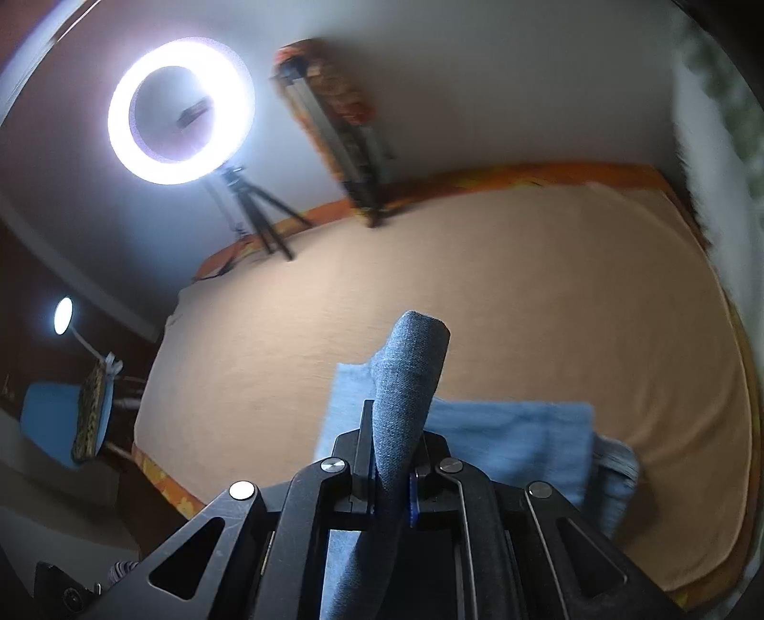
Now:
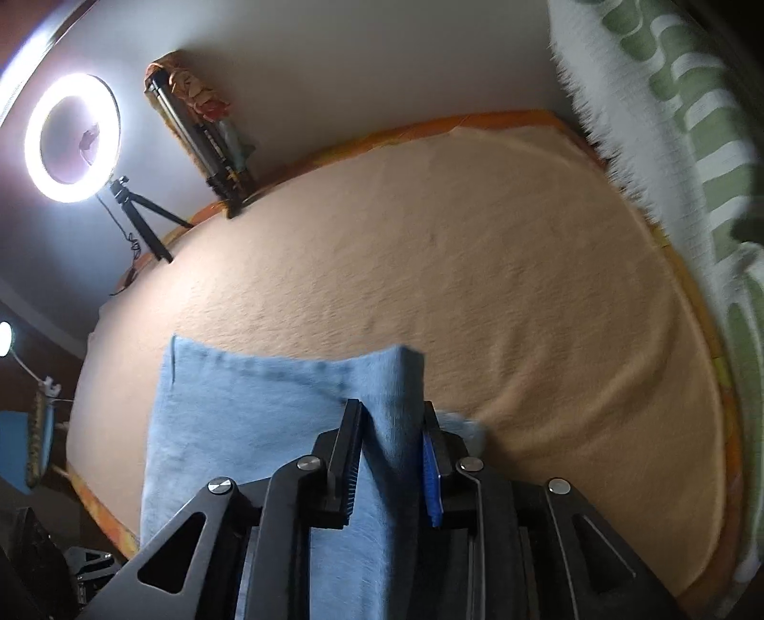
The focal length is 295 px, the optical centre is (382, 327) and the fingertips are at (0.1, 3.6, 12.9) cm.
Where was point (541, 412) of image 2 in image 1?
[660, 440]
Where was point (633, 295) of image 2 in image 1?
[714, 364]
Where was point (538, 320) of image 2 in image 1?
[663, 377]
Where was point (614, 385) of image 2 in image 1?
[697, 425]
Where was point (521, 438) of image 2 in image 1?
[649, 456]
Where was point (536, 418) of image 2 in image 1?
[657, 444]
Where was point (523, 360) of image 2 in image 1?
[654, 404]
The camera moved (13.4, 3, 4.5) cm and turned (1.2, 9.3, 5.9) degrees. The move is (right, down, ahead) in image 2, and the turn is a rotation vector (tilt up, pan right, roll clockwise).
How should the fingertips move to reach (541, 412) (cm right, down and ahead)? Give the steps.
In image 1: (660, 440)
Lens distortion: too large to triangulate
Depth by eye ≈ 14.5 cm
Right of the camera ≈ 9.0 cm
Down from the camera ≈ 4.8 cm
Offset = (right, down, depth) - fingertips = (9.0, 4.8, 14.5) - (0.1, 3.6, 12.9) = (8.9, 1.2, 1.6) cm
If I closed now, would that point be between the fingertips? no
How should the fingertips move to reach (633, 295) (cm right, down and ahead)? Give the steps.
In image 1: (714, 364)
Lens distortion: too large to triangulate
Depth by eye ≈ 15.3 cm
Right of the camera ≈ 17.9 cm
Down from the camera ≈ -2.3 cm
Offset = (right, down, depth) - fingertips = (17.9, -2.3, 15.3) - (0.1, 3.6, 12.9) = (17.8, -5.9, 2.4) cm
If I closed now, would that point be between the fingertips? no
